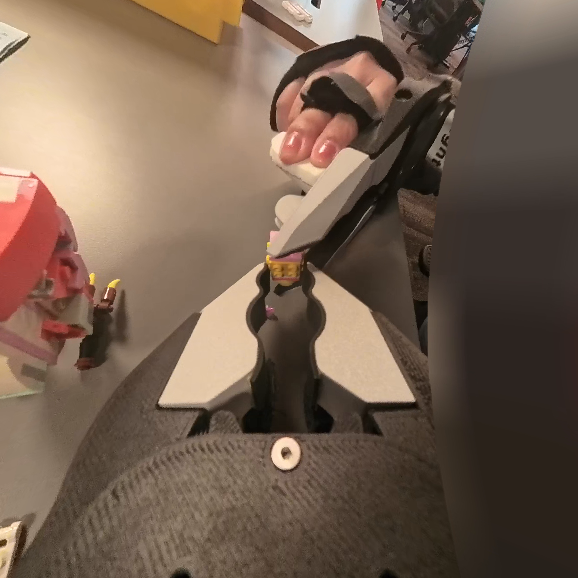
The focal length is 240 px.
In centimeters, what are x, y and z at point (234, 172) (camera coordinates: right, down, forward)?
(-4.8, -10.2, 21.3)

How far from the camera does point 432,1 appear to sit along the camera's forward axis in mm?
3080

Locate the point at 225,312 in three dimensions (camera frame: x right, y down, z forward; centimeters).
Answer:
(-2.5, 0.9, 9.5)

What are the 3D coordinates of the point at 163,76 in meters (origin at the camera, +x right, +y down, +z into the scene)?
(-0.117, -0.199, 0.227)

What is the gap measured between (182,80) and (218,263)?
0.203m

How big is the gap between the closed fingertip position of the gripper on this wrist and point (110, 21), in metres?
0.300

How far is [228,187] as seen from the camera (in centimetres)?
20.4

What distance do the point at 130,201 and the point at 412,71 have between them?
169.42 inches

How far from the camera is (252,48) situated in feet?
1.041

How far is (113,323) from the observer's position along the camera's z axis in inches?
5.16

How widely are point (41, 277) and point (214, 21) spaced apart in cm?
34.5

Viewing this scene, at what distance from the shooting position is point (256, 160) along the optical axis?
0.232 meters

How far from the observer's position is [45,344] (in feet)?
0.272

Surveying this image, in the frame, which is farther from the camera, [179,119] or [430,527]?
[179,119]

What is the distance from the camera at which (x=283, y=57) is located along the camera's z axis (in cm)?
34.2

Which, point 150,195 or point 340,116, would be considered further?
point 150,195

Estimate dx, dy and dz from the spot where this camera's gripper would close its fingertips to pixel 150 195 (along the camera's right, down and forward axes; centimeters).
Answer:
(-9.8, -5.1, 1.9)

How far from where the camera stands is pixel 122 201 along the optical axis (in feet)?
0.529

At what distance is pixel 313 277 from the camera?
0.387ft

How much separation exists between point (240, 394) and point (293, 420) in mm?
98

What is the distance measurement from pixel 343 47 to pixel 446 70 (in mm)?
5282

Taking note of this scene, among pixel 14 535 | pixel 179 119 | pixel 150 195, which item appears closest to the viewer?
pixel 14 535

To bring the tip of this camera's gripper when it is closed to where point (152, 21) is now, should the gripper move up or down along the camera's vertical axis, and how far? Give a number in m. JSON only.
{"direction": "up", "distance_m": 0.267}

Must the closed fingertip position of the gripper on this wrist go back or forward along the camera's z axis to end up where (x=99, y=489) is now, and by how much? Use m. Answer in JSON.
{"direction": "back", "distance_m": 0.104}

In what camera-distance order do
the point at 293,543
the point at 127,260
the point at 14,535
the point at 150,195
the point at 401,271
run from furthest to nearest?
the point at 401,271 → the point at 150,195 → the point at 127,260 → the point at 14,535 → the point at 293,543

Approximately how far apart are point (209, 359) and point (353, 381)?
4.4cm

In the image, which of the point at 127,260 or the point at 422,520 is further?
the point at 127,260
